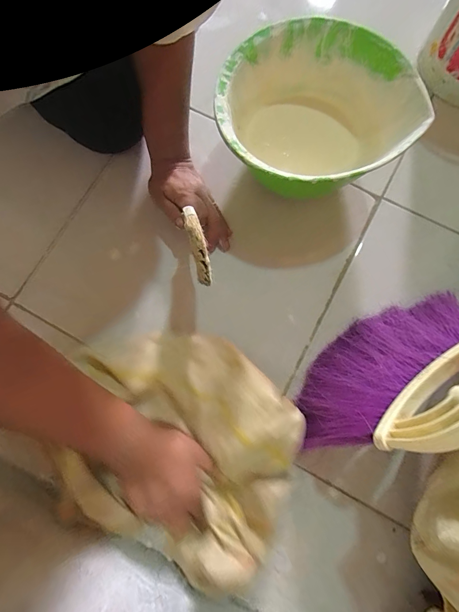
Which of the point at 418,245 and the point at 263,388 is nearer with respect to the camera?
the point at 263,388

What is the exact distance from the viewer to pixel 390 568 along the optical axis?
0.41 m

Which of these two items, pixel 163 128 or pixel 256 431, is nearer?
pixel 256 431

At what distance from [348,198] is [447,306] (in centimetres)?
21.5

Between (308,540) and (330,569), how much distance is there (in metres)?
0.04

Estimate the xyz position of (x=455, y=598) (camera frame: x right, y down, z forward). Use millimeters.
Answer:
(200, 259, 292)

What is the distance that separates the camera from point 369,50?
16.66 inches

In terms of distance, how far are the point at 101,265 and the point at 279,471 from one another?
1.245 feet

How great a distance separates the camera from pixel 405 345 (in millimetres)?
390

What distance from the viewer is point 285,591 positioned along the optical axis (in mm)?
408

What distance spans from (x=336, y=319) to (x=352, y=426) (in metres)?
0.16

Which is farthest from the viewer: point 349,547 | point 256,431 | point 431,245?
point 431,245

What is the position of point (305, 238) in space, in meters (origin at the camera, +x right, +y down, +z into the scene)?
(0.118, -0.105, 0.514)

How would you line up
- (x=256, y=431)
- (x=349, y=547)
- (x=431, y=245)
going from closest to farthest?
1. (x=256, y=431)
2. (x=349, y=547)
3. (x=431, y=245)

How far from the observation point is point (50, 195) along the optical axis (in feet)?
1.65

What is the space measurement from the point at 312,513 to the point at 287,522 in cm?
3.5

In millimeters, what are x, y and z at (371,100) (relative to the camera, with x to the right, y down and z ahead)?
(193, -280, 447)

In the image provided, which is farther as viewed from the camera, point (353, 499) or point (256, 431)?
point (353, 499)

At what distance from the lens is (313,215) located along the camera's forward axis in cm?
52.2

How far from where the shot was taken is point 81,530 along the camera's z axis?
391 millimetres

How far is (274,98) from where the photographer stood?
0.48 meters

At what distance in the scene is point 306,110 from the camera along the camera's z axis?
0.48m

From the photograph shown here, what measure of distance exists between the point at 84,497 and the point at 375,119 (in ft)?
1.96
